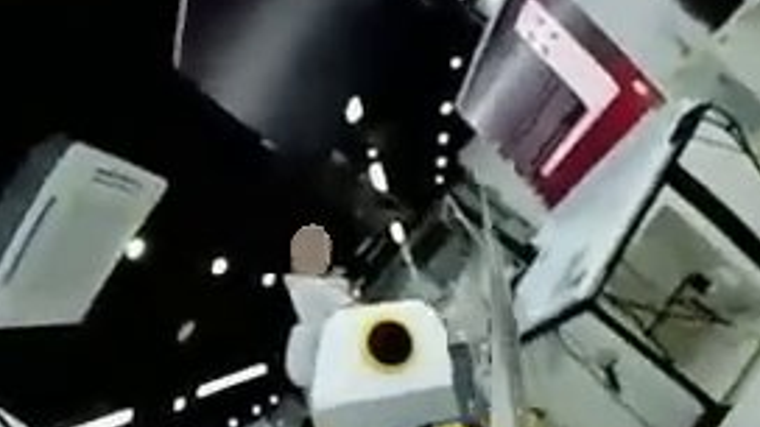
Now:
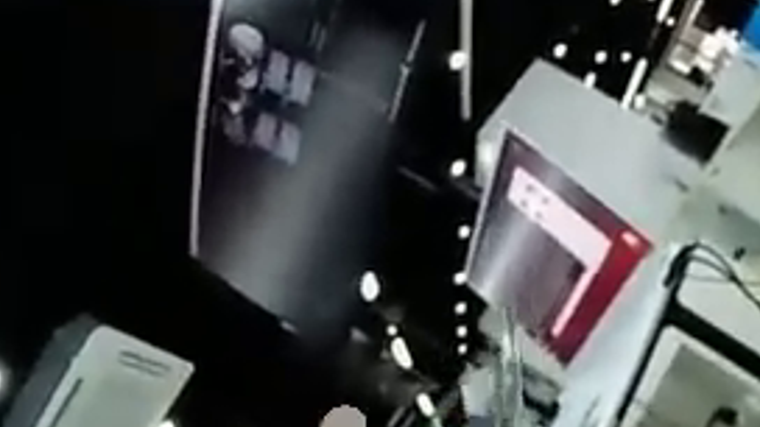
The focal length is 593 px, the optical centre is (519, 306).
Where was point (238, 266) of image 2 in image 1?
[222, 80]
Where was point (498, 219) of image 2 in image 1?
[500, 50]
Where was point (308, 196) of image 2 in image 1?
[303, 11]
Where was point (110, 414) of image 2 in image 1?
[81, 233]
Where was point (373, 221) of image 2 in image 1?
[367, 41]
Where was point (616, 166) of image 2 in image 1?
[622, 17]
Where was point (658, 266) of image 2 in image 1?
[665, 121]
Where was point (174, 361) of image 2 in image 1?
[148, 177]
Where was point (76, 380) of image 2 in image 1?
[49, 200]
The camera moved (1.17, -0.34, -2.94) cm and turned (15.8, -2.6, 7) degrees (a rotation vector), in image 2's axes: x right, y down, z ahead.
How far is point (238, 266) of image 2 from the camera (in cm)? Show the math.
Same point in image 1: (222, 80)
Lens distortion: too large to triangulate
Depth by eye ≈ 89.9 cm
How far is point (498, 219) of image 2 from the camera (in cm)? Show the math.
Same point in image 1: (500, 50)
Lens distortion: too large to triangulate
Depth by eye ≈ 78.4 cm
